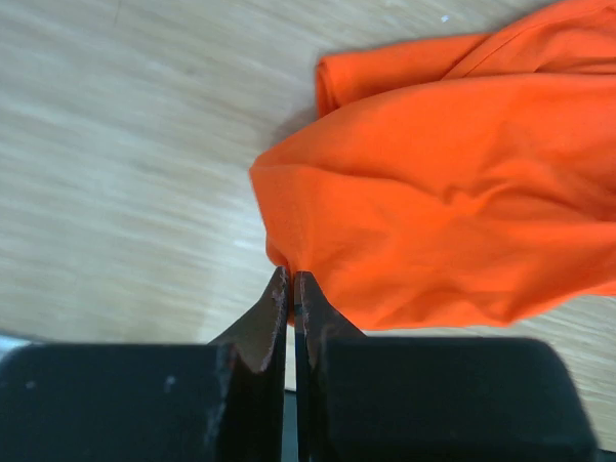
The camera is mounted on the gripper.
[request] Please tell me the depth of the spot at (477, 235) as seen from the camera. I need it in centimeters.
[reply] About 29 centimeters.
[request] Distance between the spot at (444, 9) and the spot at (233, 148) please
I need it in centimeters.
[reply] approx 17 centimeters
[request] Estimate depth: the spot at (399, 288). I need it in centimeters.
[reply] Looks like 28 centimeters.
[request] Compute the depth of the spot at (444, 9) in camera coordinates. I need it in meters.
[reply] Around 0.26 meters.
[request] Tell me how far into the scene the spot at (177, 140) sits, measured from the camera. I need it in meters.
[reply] That's 0.26 meters.
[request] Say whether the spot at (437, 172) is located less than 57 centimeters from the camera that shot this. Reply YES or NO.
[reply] YES
